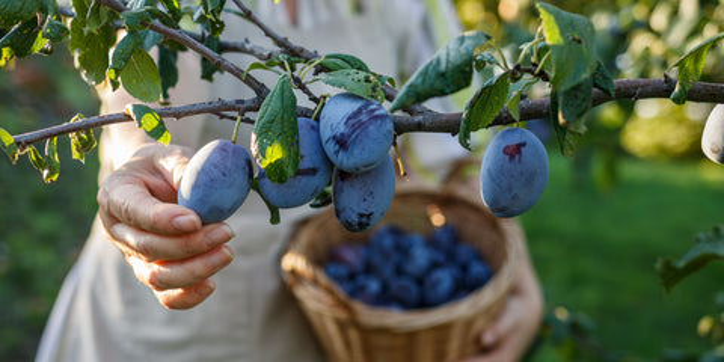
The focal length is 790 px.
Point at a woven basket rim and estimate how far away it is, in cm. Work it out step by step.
Pixel: (406, 319)
Edge pixels: (294, 291), (518, 261)
Size in pixels = √((518 − 294)² + (291 − 261)²) = 226 px
Actual size ≈ 24.8 cm
Depth = focal length × actual size ÷ size in pixels = 790 × 24.8 ÷ 226 = 86.7 cm
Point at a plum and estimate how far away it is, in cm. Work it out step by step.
Pixel: (513, 172)
Edge pixels: (504, 216), (522, 128)
Size in pixels = √((522 − 504)² + (216 − 128)²) = 90 px
Actual size ≈ 4.7 cm
Depth = focal length × actual size ÷ size in pixels = 790 × 4.7 ÷ 90 = 41.3 cm
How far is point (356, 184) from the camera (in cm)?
41.6
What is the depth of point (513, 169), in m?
0.414
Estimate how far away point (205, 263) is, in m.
0.456
